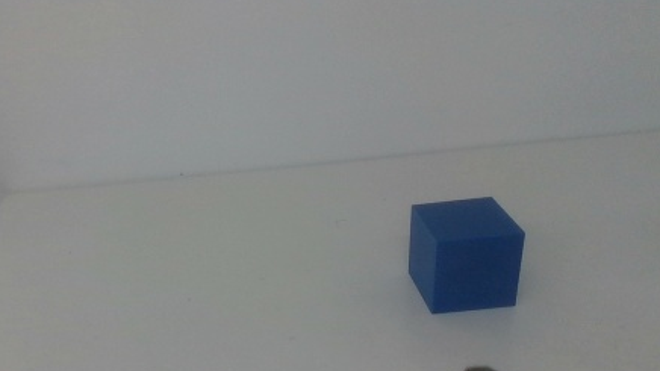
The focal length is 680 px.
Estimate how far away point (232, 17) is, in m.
0.562
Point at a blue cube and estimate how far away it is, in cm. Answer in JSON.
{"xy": [465, 235], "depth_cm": 38.1}
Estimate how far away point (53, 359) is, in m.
0.404
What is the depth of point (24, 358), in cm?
40.8
